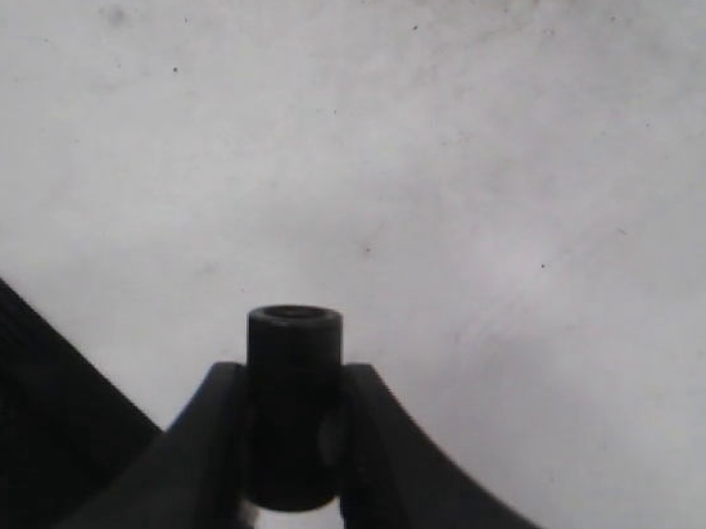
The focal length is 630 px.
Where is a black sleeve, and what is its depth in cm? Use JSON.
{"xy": [293, 423], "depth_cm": 10.9}
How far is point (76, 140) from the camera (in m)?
0.285
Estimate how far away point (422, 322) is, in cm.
29.8
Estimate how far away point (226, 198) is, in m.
0.290
